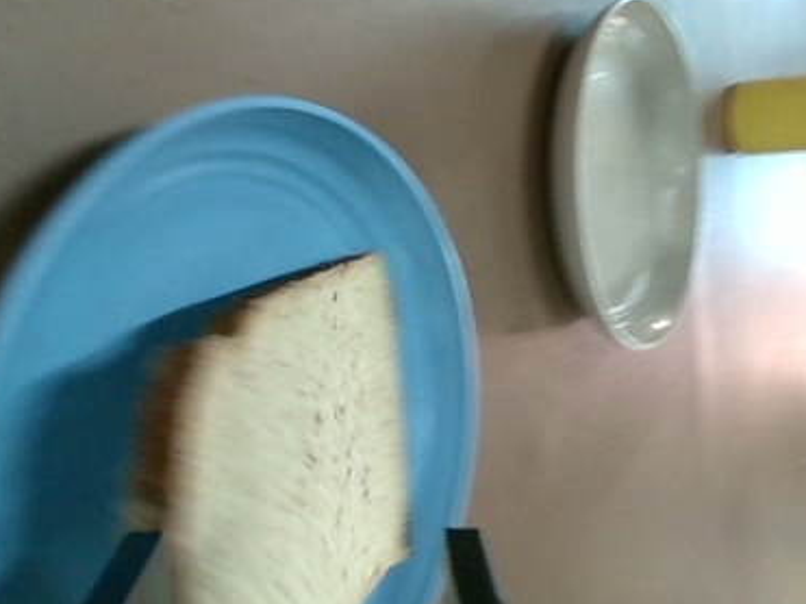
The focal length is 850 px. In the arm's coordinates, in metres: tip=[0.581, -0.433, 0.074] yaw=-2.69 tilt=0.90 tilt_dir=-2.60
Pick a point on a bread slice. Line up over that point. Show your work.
Bread slice: at (274, 442)
Where the gripper would land: (209, 541)
Gap right in the picture: about 0.024 m
Gap up in the picture: about 0.016 m
Picture right, in the arm's axes = (cos(yaw), sin(yaw)) = (cos(-2.69), sin(-2.69)) = (-0.900, -0.436)
Picture up, in the arm's axes = (-sin(yaw), cos(yaw)) = (0.436, -0.900)
Move = gap right * picture right + gap up * picture up = 0.024 * (-0.900, -0.436) + 0.016 * (0.436, -0.900) = (-0.015, -0.025) m
New position = tip + move = (0.581, -0.433) + (-0.015, -0.025) = (0.566, -0.458) m
Distance to move = sqrt((-0.015)^2 + (-0.025)^2) = 0.029 m
Lined up before the move (within 0.02 m)? 0.029 >= 0.02, so no
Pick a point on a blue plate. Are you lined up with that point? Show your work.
Blue plate: at (240, 192)
Where the gripper would land: (209, 541)
Gap right in the picture: about 0.058 m
Gap up in the picture: about 0.080 m
Picture right, in the arm's axes = (cos(yaw), sin(yaw)) = (cos(-2.69), sin(-2.69)) = (-0.900, -0.436)
Picture up, in the arm's axes = (-sin(yaw), cos(yaw)) = (0.436, -0.900)
Move = gap right * picture right + gap up * picture up = 0.058 * (-0.900, -0.436) + 0.080 * (0.436, -0.900) = (-0.017, -0.097) m
New position = tip + move = (0.581, -0.433) + (-0.017, -0.097) = (0.564, -0.530) m
Distance to move = sqrt((-0.017)^2 + (-0.097)^2) = 0.098 m
Lined up (within 0.02 m)? 0.098 >= 0.02, so no
